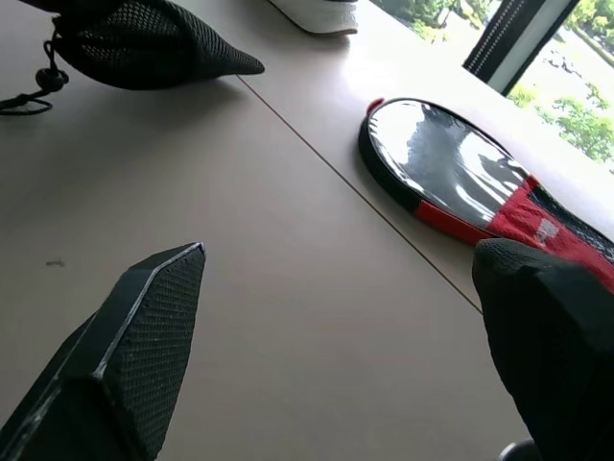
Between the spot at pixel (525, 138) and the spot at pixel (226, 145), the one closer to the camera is the spot at pixel (226, 145).
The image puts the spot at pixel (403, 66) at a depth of 0.540 m.
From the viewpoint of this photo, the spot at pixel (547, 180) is 0.434 m away.
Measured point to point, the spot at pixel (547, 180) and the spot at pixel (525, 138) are 0.086 m apart.
